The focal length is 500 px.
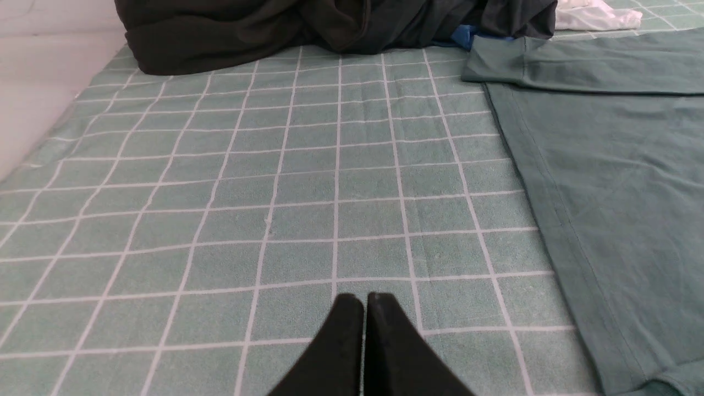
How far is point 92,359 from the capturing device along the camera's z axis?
27.0 centimetres

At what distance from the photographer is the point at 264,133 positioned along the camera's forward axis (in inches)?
17.67

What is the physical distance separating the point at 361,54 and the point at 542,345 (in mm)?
407

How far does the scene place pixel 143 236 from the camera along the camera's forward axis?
348mm

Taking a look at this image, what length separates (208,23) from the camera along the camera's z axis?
54.3 centimetres

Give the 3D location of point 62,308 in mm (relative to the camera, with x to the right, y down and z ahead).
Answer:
(-176, 63, 300)

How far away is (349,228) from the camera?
1.112 feet

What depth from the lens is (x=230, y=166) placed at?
1.348 feet

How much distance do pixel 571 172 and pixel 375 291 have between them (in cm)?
18.2

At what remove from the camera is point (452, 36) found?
56.1 cm

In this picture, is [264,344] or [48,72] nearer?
[264,344]

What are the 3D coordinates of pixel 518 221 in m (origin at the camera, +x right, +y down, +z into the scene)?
(0.110, 0.012, 0.334)

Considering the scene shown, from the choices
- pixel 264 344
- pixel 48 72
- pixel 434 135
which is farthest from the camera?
pixel 48 72

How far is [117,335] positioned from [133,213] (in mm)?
114

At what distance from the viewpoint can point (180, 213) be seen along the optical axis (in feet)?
1.198

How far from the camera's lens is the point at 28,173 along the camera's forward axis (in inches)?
16.65

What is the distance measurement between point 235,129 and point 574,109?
30.4cm

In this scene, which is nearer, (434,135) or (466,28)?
(434,135)

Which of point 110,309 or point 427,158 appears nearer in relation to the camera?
point 110,309

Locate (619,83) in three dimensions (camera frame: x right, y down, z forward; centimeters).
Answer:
(24.5, -11.2, 46.3)

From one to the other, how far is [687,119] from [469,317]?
285 millimetres

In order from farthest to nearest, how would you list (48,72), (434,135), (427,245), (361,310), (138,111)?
1. (48,72)
2. (138,111)
3. (434,135)
4. (427,245)
5. (361,310)

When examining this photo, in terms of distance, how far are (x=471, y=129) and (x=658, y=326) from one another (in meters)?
0.219
